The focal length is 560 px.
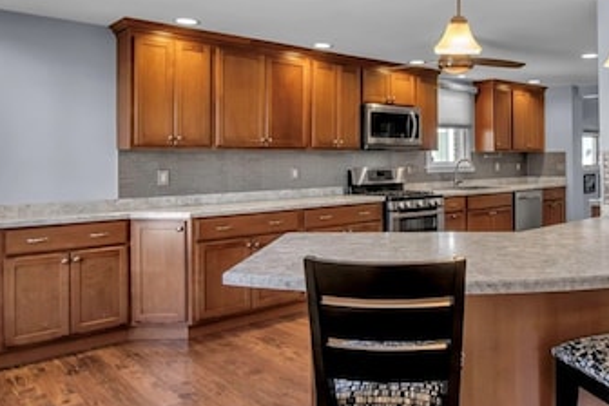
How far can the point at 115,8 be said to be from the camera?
3827 mm

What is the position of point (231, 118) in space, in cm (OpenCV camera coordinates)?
(-57, -69, 465)

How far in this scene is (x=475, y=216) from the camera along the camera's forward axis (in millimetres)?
6022

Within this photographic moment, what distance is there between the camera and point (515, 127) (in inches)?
277

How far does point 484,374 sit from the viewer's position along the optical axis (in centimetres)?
192

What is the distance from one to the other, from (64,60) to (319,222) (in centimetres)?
219

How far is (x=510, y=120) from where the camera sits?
6978mm

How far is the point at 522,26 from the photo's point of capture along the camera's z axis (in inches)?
156

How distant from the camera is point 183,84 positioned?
14.5ft

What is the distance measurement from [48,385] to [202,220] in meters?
1.30

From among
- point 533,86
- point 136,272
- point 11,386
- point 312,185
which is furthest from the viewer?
point 533,86

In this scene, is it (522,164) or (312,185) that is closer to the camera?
(312,185)

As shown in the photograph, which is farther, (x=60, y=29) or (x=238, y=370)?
(x=60, y=29)

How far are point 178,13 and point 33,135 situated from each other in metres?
1.29

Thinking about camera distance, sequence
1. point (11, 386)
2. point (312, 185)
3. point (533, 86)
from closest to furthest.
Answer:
point (11, 386)
point (312, 185)
point (533, 86)

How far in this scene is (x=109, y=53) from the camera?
4373 mm

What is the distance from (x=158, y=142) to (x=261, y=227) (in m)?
0.98

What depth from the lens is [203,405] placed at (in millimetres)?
3037

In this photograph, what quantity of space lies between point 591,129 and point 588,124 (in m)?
0.12

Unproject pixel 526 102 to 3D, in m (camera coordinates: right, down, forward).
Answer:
(2.99, -1.36, 7.18)

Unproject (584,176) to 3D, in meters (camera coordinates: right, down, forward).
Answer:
(3.96, -0.37, 7.47)

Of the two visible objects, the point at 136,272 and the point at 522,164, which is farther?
the point at 522,164

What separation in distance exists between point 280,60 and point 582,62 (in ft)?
10.2
